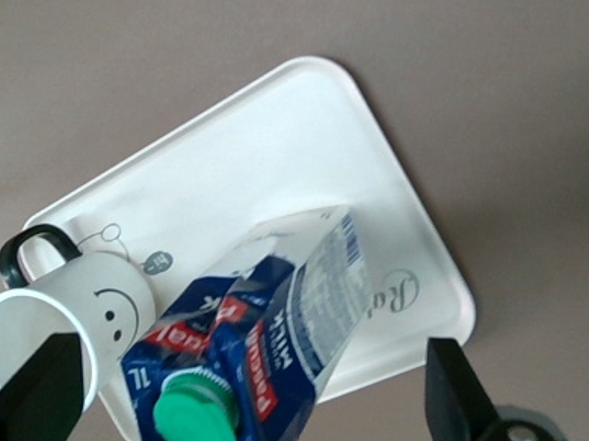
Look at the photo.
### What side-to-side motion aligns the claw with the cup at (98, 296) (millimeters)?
left: 122

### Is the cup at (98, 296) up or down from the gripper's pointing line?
down

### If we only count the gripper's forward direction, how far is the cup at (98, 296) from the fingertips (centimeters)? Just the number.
22.5

